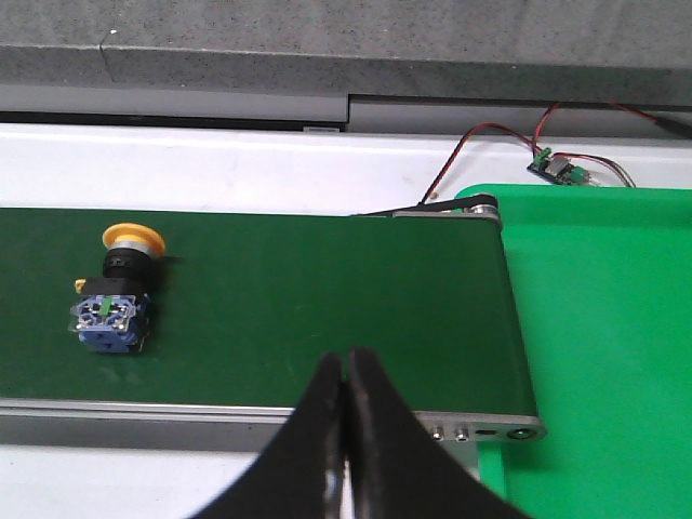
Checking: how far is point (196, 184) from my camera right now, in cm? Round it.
51 cm

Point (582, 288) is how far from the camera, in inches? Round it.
17 in

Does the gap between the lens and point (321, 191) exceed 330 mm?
yes

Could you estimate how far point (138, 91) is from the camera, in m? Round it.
0.53 m

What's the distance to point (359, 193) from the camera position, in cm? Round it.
50 cm

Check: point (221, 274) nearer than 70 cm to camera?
yes

